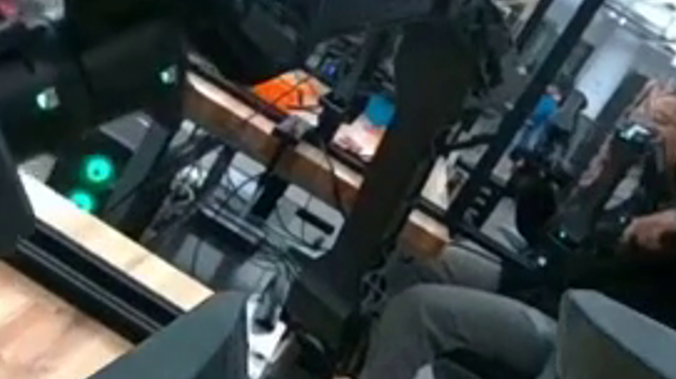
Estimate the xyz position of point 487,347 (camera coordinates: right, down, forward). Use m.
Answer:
(0.376, 0.397, 2.027)

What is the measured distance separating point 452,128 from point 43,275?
413 mm

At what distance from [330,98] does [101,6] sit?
1715mm

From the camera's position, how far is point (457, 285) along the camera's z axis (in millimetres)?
2095

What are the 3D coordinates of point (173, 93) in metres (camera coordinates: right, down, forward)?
(-0.076, -0.044, 0.373)

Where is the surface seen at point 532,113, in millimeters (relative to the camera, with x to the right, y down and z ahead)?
(473, -185, 1963)

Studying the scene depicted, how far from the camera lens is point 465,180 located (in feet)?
6.73

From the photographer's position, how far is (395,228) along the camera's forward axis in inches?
26.46

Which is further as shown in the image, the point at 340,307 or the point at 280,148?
the point at 280,148

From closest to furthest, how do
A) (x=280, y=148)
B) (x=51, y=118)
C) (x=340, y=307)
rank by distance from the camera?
1. (x=51, y=118)
2. (x=340, y=307)
3. (x=280, y=148)

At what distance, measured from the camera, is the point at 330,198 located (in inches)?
71.32

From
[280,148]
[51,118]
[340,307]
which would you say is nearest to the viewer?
[51,118]

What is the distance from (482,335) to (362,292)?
1.41 meters

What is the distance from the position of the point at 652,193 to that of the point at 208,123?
1122 millimetres

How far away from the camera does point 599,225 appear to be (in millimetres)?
2017

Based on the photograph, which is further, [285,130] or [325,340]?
[285,130]

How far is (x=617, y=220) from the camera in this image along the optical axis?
2.02 metres

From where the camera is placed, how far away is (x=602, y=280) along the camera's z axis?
204.2cm

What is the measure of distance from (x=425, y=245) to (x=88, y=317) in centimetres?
112.3

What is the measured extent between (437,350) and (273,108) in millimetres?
742

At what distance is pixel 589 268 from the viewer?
202.7 centimetres

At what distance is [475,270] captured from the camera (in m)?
2.09
